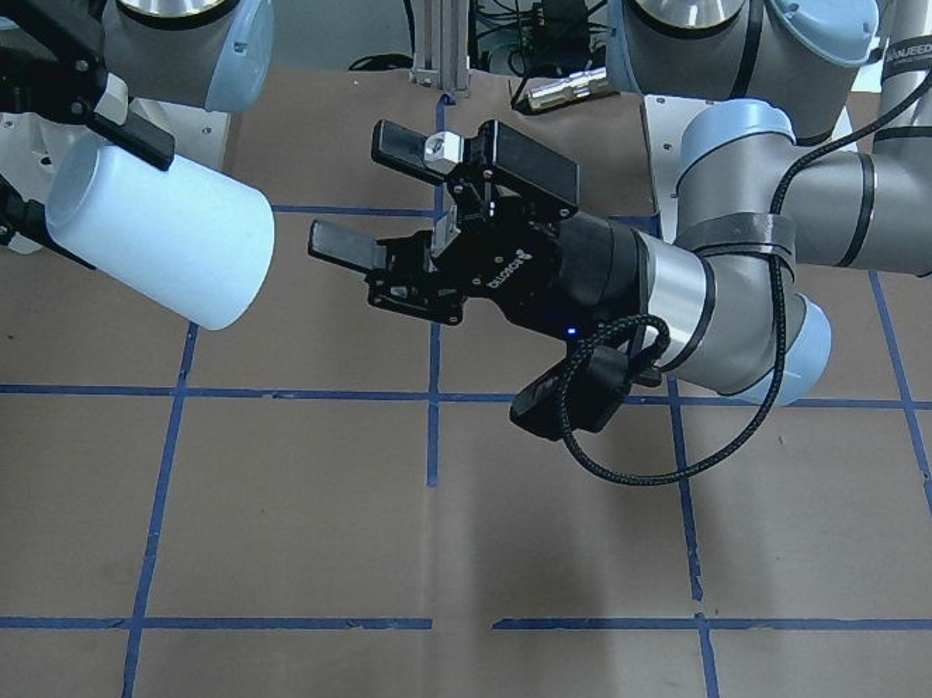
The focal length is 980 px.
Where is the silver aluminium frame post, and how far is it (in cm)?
(442, 14), 111.1 cm
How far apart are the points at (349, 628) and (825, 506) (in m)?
0.46
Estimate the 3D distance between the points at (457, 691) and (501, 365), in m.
0.34
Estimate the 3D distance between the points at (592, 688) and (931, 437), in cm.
43.9
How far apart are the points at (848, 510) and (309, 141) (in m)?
0.73
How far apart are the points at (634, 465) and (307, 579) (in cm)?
32.6
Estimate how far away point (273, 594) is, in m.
0.86
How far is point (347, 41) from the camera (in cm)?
226.6
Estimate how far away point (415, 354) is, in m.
0.99
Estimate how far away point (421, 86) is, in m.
1.18
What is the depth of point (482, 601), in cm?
86.5
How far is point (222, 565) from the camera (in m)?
0.87
